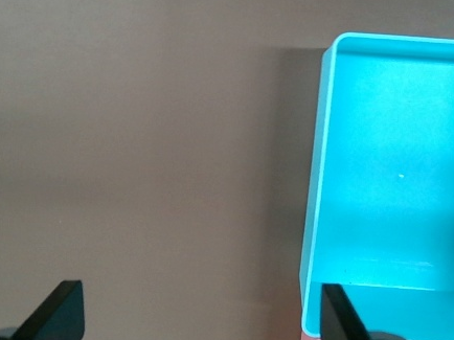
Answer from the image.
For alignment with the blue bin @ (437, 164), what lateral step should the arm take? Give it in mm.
right by 268
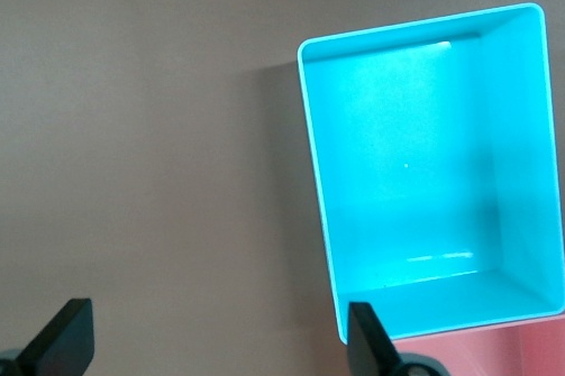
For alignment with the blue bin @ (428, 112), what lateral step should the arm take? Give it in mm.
right by 227
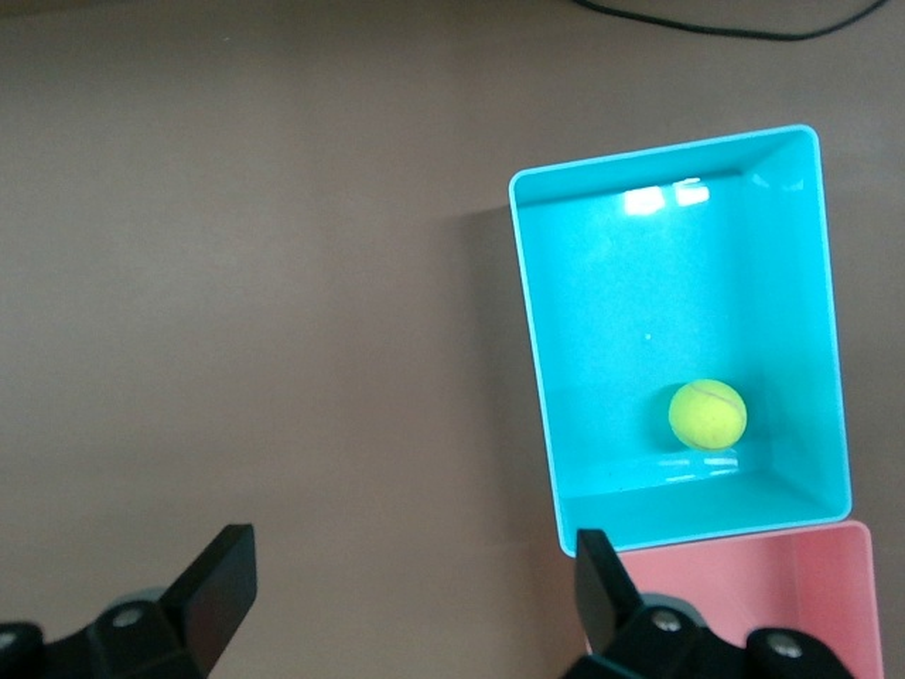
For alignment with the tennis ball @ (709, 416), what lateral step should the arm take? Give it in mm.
right by 241
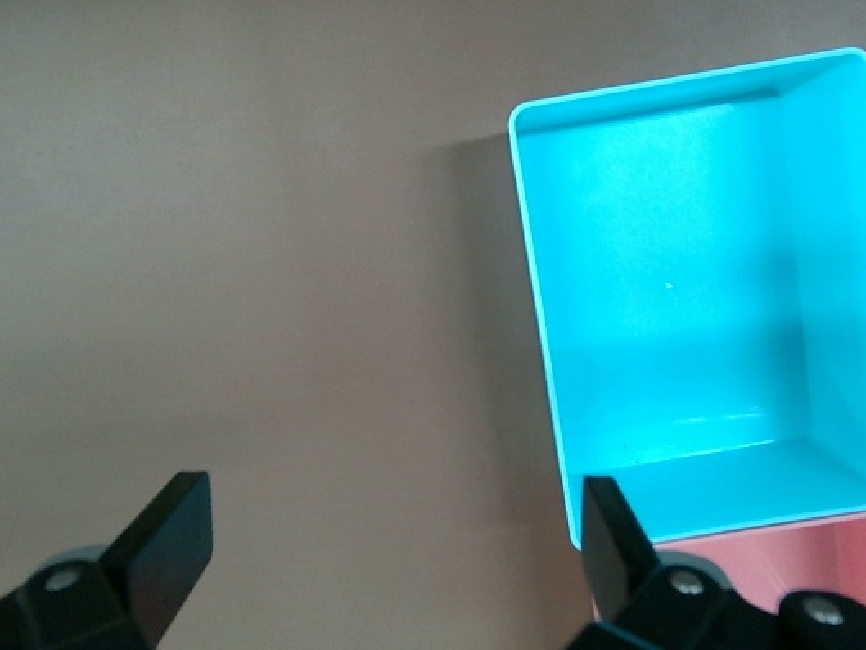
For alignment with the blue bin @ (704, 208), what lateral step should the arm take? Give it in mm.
right by 229
